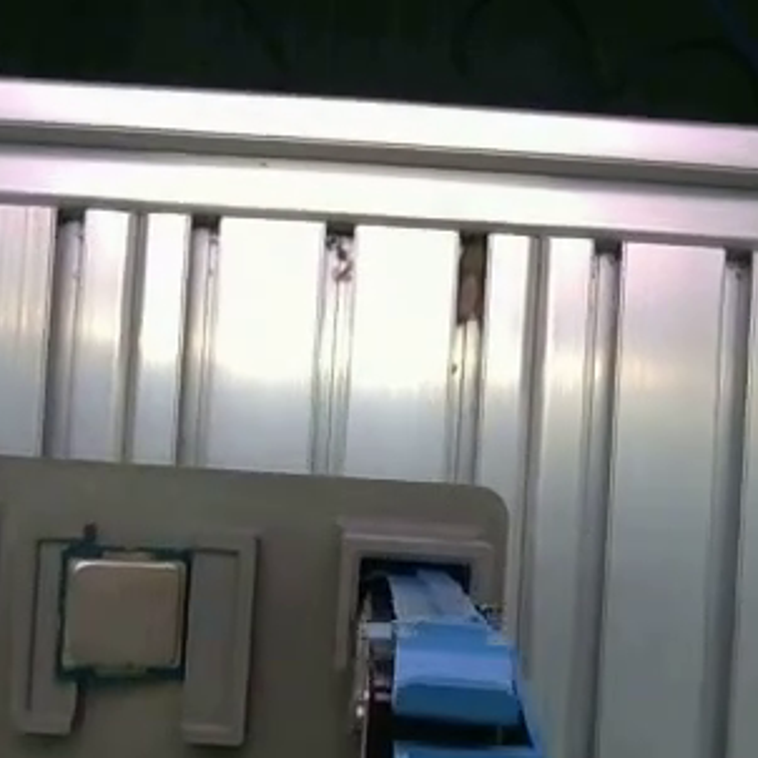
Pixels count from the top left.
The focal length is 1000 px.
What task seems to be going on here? Handling or placing a computer processor
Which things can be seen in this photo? Processor chip, grey holder, blue-covered gripper part, ridged metal panel
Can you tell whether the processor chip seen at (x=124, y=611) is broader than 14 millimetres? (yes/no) yes
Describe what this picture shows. A square processor chip sits in a grey holder beside a blue-covered mechanical part, with a shiny ridged metal panel behind them.
